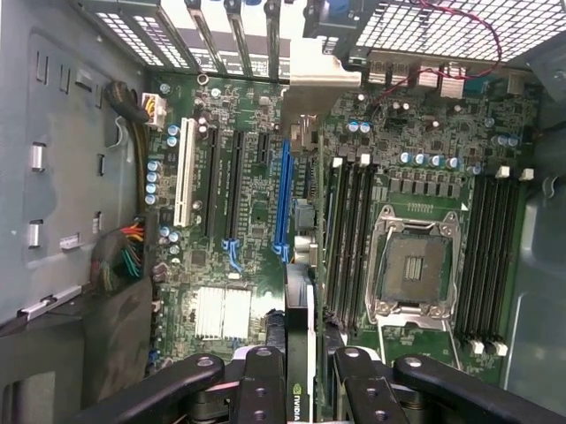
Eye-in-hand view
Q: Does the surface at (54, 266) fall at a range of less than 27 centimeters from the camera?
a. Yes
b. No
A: a
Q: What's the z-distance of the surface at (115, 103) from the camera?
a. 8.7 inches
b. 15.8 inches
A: a
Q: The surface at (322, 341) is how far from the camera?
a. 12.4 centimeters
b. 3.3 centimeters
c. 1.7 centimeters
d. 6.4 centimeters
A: a
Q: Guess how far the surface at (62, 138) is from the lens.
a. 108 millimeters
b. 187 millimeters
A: b
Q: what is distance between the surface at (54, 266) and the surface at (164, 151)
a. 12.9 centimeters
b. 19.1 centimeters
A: a
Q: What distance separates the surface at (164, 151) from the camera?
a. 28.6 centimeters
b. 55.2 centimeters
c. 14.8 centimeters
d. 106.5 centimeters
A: a
